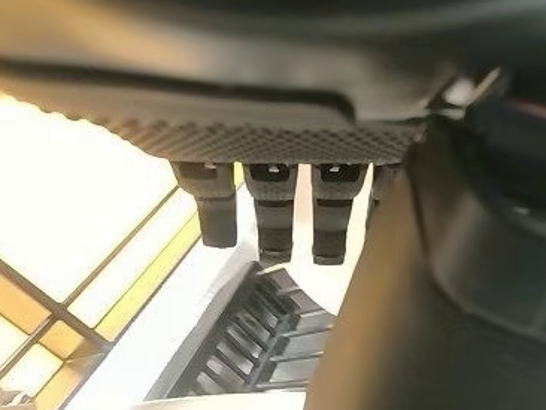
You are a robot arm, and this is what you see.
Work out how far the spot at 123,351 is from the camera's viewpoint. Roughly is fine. Looks like 482 mm.
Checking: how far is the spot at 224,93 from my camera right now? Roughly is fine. It's 56 mm away.
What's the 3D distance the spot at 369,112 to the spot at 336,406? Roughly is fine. My estimate is 44 mm.
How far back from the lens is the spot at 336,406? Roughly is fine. Looks like 67 mm.
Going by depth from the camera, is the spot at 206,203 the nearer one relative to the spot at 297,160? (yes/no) no
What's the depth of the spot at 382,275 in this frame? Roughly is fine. Close to 60 mm.
